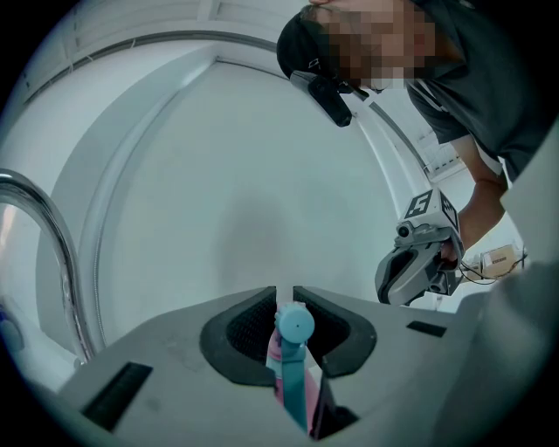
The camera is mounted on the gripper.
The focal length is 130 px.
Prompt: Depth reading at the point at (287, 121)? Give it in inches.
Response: The depth is 23.8 inches.

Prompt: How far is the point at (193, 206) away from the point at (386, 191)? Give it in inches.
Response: Around 48.4 inches, point to point.

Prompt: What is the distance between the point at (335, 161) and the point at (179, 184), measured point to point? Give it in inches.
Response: I'd say 28.5 inches.

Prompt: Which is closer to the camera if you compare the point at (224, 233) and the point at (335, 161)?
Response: It looks like the point at (224, 233) is nearer.

